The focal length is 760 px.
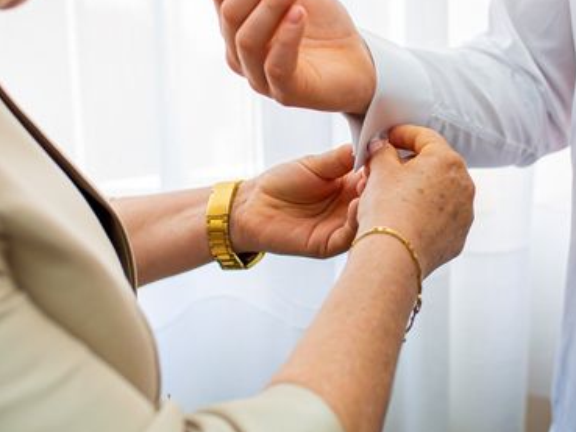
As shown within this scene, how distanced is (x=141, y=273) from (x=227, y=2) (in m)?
0.35

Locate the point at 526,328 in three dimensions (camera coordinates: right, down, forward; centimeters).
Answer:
(46, 21, 145)

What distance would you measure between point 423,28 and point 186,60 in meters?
0.40

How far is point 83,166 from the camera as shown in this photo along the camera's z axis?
125cm

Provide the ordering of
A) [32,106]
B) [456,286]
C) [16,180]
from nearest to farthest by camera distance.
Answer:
[16,180], [32,106], [456,286]

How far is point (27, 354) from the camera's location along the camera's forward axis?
1.41ft

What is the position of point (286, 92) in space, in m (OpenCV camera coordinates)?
(0.00, -0.13, 0.81)

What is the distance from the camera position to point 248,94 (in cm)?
130

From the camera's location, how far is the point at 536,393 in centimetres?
160

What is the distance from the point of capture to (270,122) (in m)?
1.28

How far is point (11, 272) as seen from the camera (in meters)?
0.46

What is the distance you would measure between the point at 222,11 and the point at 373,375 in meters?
0.41

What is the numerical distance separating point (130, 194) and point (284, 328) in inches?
14.4

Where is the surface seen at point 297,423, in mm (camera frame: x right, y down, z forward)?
(7, 136, 513)

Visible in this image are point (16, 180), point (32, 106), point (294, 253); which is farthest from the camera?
point (32, 106)

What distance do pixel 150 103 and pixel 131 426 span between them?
869 millimetres

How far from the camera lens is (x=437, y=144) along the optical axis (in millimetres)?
829

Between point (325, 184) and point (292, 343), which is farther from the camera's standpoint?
point (292, 343)

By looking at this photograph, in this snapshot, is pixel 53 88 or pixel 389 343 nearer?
pixel 389 343

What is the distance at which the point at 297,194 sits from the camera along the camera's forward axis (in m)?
0.95

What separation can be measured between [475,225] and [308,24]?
610mm

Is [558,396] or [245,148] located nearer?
[558,396]

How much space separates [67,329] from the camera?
490 mm
